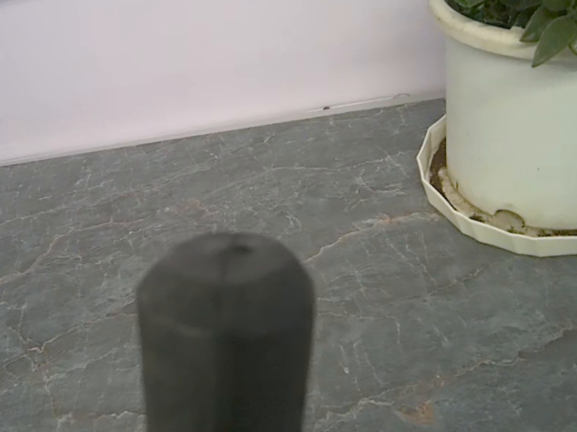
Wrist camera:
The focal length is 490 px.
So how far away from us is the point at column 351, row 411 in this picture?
29.9 centimeters
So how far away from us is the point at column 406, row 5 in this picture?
50.2 centimeters
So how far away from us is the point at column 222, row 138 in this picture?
52.3 centimeters
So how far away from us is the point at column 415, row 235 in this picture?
39.0 centimeters
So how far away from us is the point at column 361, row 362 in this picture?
32.0 centimeters
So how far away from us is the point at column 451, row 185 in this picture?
41.5 centimeters
